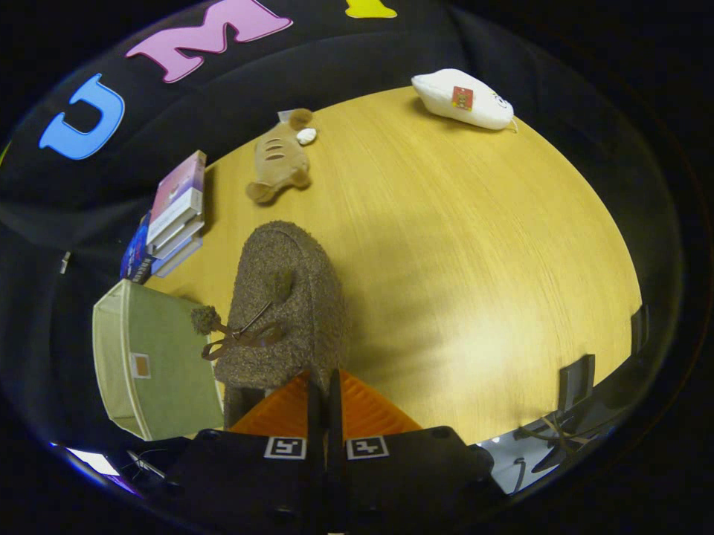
When the point at 147,189 and the point at 124,287 are compared by distance to the camera, the closer is the point at 124,287.
Of the point at 226,143 and the point at 448,195, the one farther from the camera is the point at 226,143.
When the point at 163,215 and the point at 324,281 are compared by camera distance, the farther is the point at 163,215.
The point at 465,224 has a depth from the camera of 0.288 meters.
